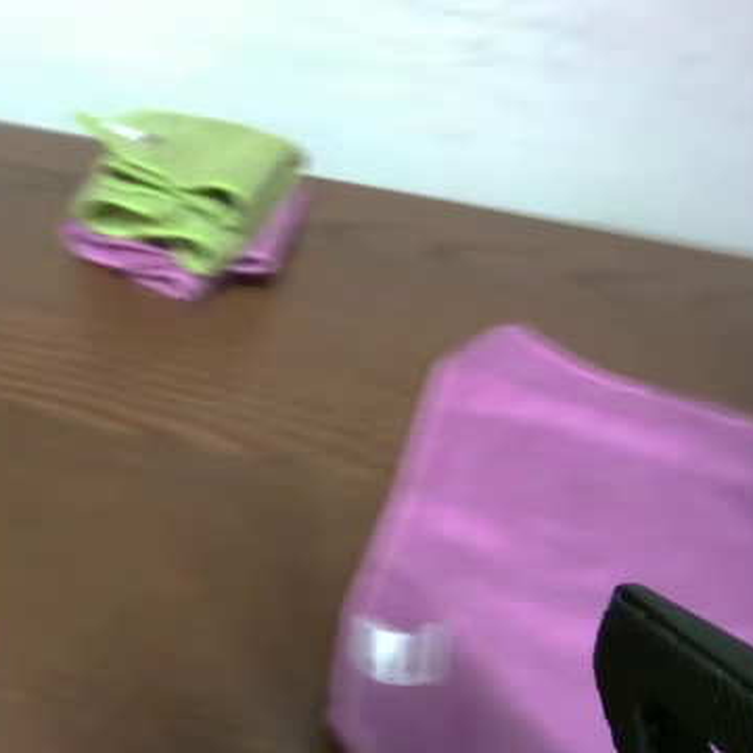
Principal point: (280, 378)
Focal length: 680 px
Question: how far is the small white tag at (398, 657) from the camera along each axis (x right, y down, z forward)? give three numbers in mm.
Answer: (45, 107, 259)

